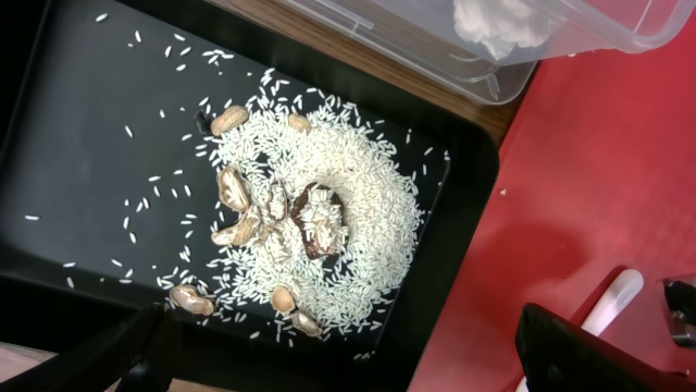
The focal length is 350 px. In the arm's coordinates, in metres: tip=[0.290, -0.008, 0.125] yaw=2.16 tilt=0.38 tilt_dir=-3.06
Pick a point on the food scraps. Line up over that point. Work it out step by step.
Food scraps: pixel (310, 218)
Where the gripper would land: (310, 234)
Gap right in the image ~ -0.001 m
Gap up in the image ~ 0.010 m
Image right, in the arm's axes = (cos(yaw), sin(yaw)) = (cos(2.16), sin(2.16)) = (-0.556, 0.831)
Image up, in the arm's axes = (-sin(yaw), cos(yaw)) = (-0.831, -0.556)
Move = gap right * image right + gap up * image up = -0.001 * (-0.556, 0.831) + 0.010 * (-0.831, -0.556) = (-0.008, -0.006) m
New position = tip + move = (0.290, -0.008) + (-0.008, -0.006) = (0.282, -0.014) m
Distance to move = sqrt((-0.008)**2 + (-0.006)**2) = 0.010 m
Lined up before the move (within 0.02 m)? 0.010 < 0.02, so yes
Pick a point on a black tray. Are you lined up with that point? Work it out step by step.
Black tray: pixel (65, 130)
Where the gripper would land: (310, 234)
Gap right in the image ~ -0.132 m
Gap up in the image ~ 0.057 m
Image right, in the arm's axes = (cos(yaw), sin(yaw)) = (cos(2.16), sin(2.16)) = (-0.556, 0.831)
Image up, in the arm's axes = (-sin(yaw), cos(yaw)) = (-0.831, -0.556)
Move = gap right * image right + gap up * image up = -0.132 * (-0.556, 0.831) + 0.057 * (-0.831, -0.556) = (0.026, -0.141) m
New position = tip + move = (0.290, -0.008) + (0.026, -0.141) = (0.316, -0.149) m
Distance to move = sqrt(0.026**2 + (-0.141)**2) = 0.143 m
Lined up (within 0.02 m)? 0.143 >= 0.02, so no
